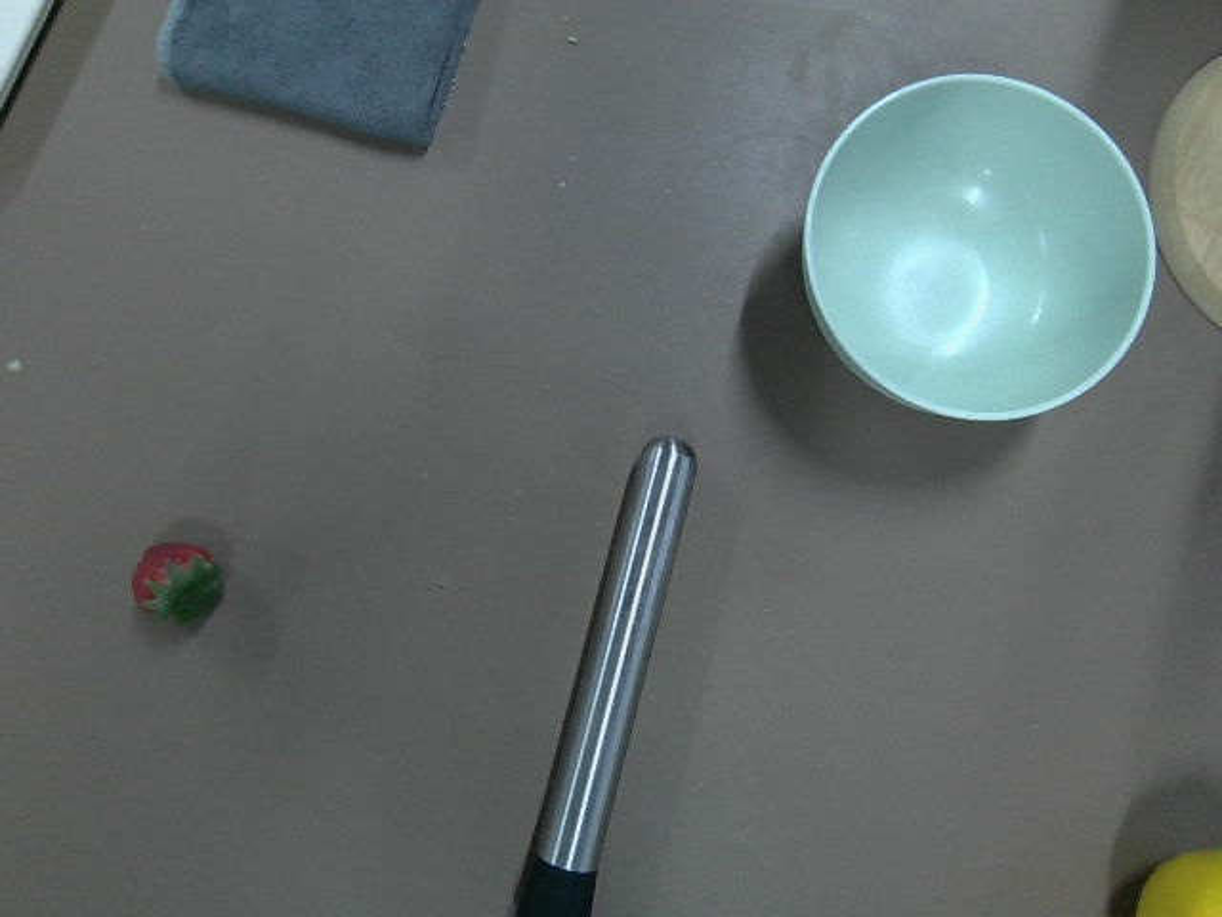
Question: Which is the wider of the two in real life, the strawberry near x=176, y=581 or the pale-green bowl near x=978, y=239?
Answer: the pale-green bowl

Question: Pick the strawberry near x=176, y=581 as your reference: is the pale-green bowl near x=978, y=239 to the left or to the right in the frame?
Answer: right

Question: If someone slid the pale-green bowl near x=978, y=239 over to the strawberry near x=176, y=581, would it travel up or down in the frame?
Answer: down

